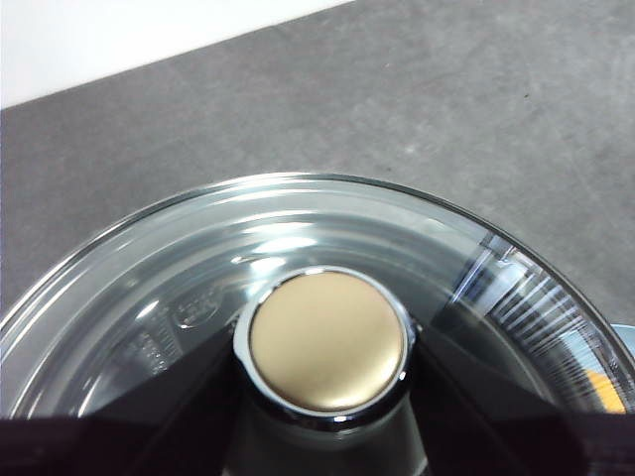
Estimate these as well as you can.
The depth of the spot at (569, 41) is 63.6 centimeters.
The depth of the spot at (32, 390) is 14.7 centimeters.
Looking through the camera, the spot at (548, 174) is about 47.2 centimeters away.
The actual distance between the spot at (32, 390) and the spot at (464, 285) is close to 15.7 centimeters.
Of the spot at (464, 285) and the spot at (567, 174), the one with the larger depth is the spot at (567, 174).
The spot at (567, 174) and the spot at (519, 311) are 36.6 centimeters apart.
